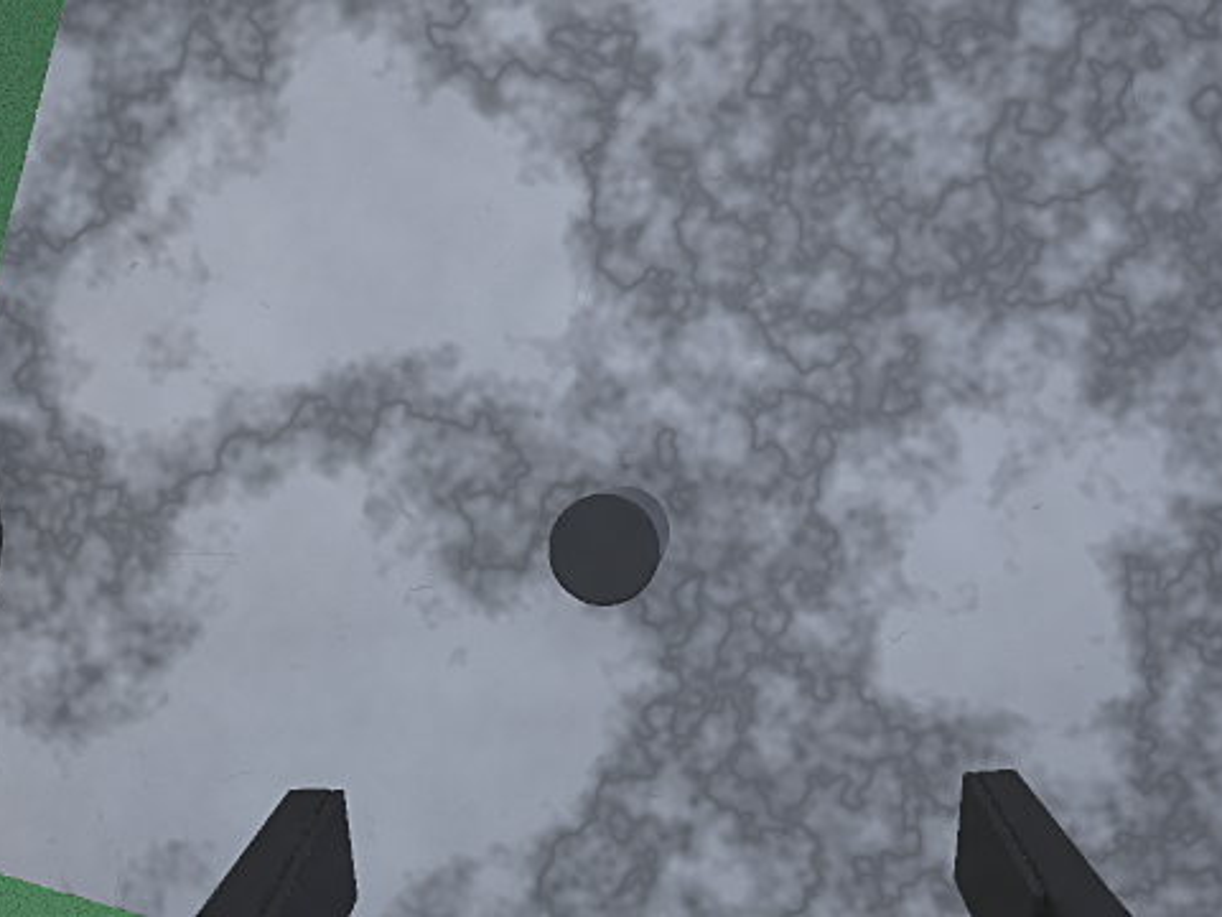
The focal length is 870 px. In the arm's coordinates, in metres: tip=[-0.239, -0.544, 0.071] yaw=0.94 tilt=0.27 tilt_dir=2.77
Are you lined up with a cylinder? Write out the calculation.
Cylinder: pixel (609, 546)
Spot straight below the gripper: (686, 638)
Error right in the image ~ -0.019 m
Error up in the image ~ 0.037 m
Image right, in the arm's axes = (cos(yaw), sin(yaw)) = (cos(0.94), sin(0.94)) = (0.590, 0.808)
Image up, in the arm's axes = (-sin(yaw), cos(yaw)) = (-0.808, 0.590)
Move = error right * image right + error up * image up = -0.019 * (0.590, 0.808) + 0.037 * (-0.808, 0.590) = (-0.041, 0.006) m
New position = tip + move = (-0.239, -0.544) + (-0.041, 0.006) = (-0.280, -0.538) m
Distance to move = sqrt((-0.041)**2 + 0.006**2) = 0.041 m
Lined up (within 0.02 m)? 0.041 >= 0.02, so no
